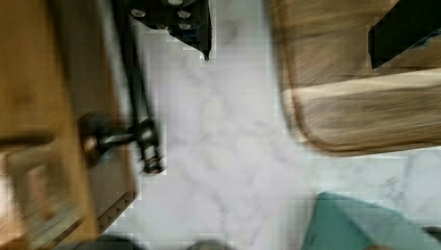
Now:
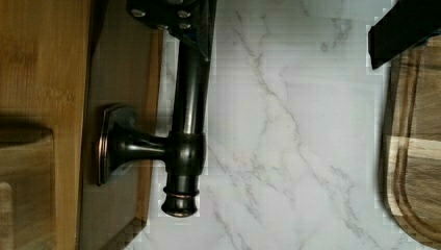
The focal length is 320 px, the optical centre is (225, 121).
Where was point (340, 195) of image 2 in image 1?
[266, 139]
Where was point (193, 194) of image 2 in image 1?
[159, 158]
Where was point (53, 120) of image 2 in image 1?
[55, 130]
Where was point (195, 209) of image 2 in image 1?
[163, 168]
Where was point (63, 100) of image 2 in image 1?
[58, 116]
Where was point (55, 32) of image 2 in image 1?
[43, 77]
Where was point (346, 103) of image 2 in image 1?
[253, 75]
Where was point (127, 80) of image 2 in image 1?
[94, 97]
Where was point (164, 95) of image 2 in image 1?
[125, 102]
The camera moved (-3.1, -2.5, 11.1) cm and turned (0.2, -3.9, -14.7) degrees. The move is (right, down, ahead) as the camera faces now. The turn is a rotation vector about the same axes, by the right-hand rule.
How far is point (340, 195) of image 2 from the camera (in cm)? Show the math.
In image 1: (266, 139)
Lens distortion: small
Without the rotation = (266, 139) rotated by (-0.2, 3.9, 14.7) degrees = (282, 153)
Parallax in x = 282 − 340 = -58 px
Pixels from centre = 282 − 225 = 57 px
Depth = (focal length × move right − pixels from centre × move ahead) / parallax = (320 × (-3.1) − 57 × 11.1) / (-58) = (-992 − 632.7) / (-58) = -1624.7 / (-58) = 28.0 cm
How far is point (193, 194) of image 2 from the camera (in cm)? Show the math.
In image 1: (159, 158)
Lens distortion: small
Without the rotation = (159, 158) rotated by (-0.2, 3.9, 14.7) degrees = (174, 144)
Parallax in y = 144 − 194 = -50 px
Pixels from centre = 144 − 121 = 23 px
Depth = (focal length × move down − pixels from centre × move ahead) / parallax = (320 × (-2.5) − 23 × 11.1) / (-50) = (-800 − 255.3) / (-50) = -1055.3 / (-50) = 21.1 cm
